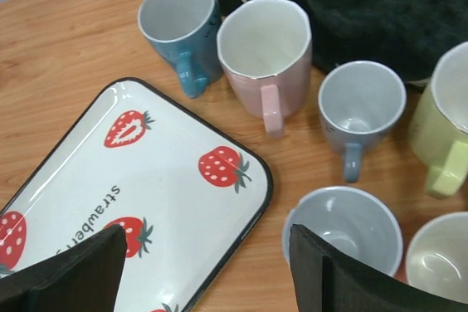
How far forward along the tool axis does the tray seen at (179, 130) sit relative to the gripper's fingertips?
246 mm.
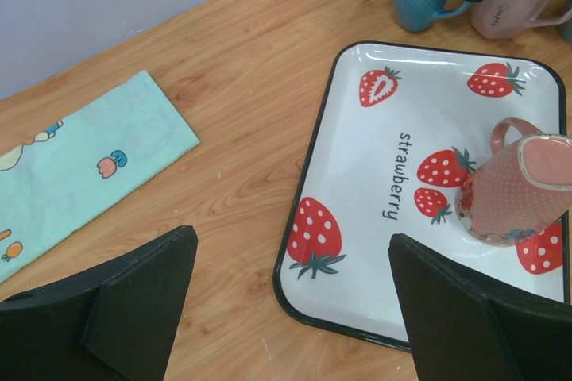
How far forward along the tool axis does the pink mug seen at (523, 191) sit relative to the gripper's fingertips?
93 mm.
